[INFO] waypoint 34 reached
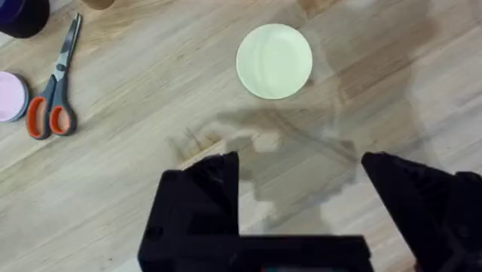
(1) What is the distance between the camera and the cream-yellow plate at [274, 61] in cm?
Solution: 42 cm
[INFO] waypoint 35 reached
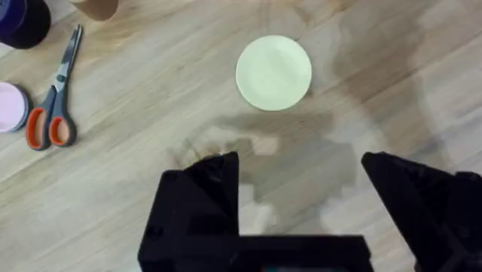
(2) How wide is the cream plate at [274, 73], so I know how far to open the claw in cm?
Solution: 12 cm
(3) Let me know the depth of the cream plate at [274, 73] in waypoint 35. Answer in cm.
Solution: 42 cm
